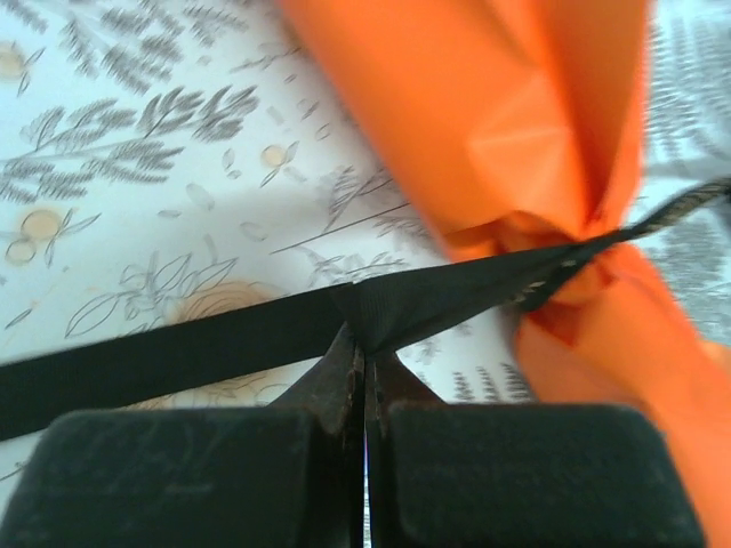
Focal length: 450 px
Q1. How far is the narrow black lettered ribbon at pixel (171, 360) from me, looking through this camera? Use cm. No need to be exact.
A1. Around 17cm.

Q2. Is the point at (709, 134) set back farther from the camera than the point at (185, 38)? (Y/N)
A2. Y

Q3. Range to the point at (347, 196)? Use cm. No need to be exact.
A3. About 20cm.

